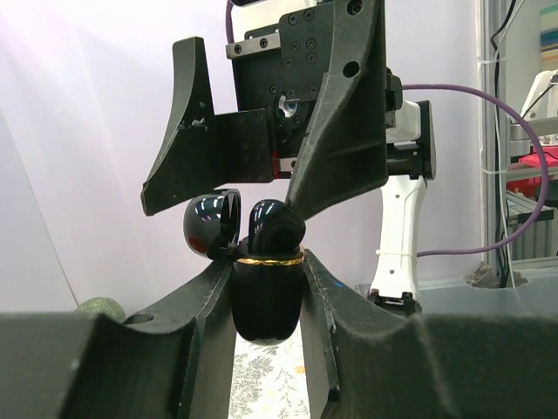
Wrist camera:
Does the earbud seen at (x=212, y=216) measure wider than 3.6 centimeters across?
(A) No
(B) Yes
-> (A)
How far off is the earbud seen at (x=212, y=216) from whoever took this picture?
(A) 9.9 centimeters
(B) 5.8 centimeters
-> (A)
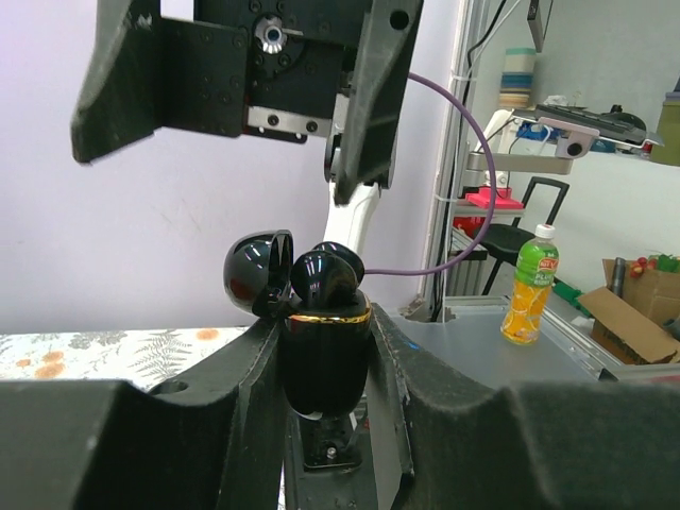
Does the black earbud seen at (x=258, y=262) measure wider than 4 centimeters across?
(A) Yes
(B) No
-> (B)
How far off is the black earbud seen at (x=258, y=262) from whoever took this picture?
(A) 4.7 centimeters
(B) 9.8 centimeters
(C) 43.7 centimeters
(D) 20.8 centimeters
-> (B)
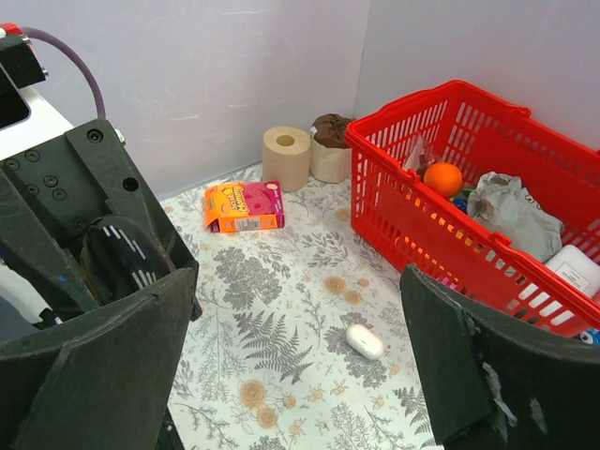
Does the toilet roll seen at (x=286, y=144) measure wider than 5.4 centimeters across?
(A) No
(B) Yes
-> (B)
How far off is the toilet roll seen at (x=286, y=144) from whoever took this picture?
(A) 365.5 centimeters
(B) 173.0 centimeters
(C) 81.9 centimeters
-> (C)
